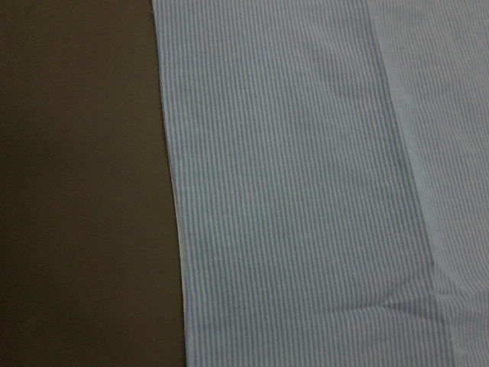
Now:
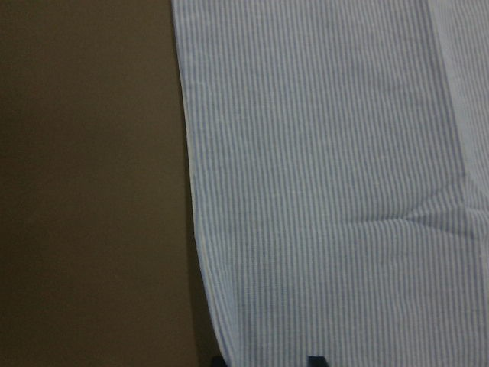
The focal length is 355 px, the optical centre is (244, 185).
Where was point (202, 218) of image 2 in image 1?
[194, 315]
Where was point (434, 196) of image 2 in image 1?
[407, 283]
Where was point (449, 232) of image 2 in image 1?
[422, 317]
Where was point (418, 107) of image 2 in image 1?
[388, 200]
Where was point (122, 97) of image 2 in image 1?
[119, 202]
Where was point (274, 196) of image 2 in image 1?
[261, 290]
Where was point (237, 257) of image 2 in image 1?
[228, 352]
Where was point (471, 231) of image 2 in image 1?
[441, 316]
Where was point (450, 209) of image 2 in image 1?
[422, 296]
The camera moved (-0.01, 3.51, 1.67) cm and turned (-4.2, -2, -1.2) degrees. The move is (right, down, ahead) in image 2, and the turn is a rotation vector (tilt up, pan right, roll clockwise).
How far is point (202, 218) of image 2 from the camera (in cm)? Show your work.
Same point in image 1: (194, 315)
Lens distortion: small
Without the rotation = (194, 315) rotated by (4.2, 2, 1.2) degrees = (205, 285)
Shift in y = 285 - 218 = 67 px
Pixels from centre = 285 - 185 = 100 px
Depth = (focal length · move down - pixels from centre · move ahead) / shift = (355 · 3.51 - 100 · 1.67) / 67 = (1246.05 - 167) / 67 = 1079.05 / 67 = 16.1 cm
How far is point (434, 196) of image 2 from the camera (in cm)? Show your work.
Same point in image 1: (407, 283)
Lens distortion: small
Without the rotation = (407, 283) rotated by (4.2, 2, 1.2) degrees = (417, 260)
Shift in y = 260 - 196 = 64 px
Pixels from centre = 260 - 185 = 75 px
Depth = (focal length · move down - pixels from centre · move ahead) / shift = (355 · 3.51 - 75 · 1.67) / 64 = (1246.05 - 125.25) / 64 = 1120.8 / 64 = 17.5 cm
